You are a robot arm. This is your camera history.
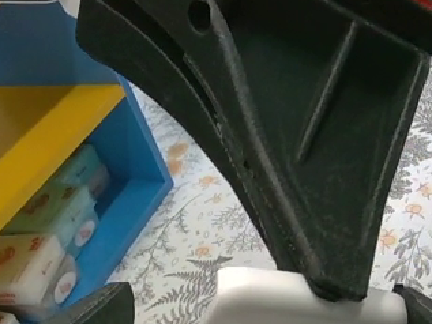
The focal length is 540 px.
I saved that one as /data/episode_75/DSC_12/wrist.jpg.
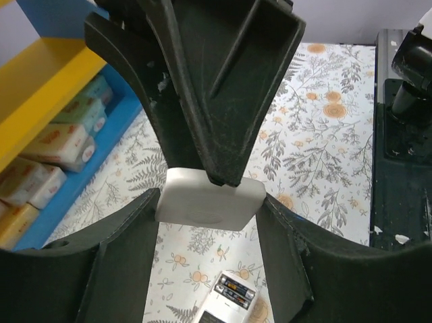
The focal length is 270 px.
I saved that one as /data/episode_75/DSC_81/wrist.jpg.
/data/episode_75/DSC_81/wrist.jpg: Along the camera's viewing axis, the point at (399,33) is 23.5 inches out.
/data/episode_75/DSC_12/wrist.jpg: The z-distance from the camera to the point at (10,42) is 23.2 inches.
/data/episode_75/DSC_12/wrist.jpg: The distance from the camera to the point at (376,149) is 5.4 inches.
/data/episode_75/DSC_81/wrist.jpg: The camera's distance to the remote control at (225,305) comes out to 11.7 inches.
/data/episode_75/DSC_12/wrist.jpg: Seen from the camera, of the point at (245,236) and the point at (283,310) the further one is the point at (245,236).
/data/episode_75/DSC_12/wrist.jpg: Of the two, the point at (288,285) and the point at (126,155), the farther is the point at (126,155).
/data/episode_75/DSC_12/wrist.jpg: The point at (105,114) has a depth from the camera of 21.5 inches.
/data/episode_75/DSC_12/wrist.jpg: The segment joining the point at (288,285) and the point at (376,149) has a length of 1.9 inches.
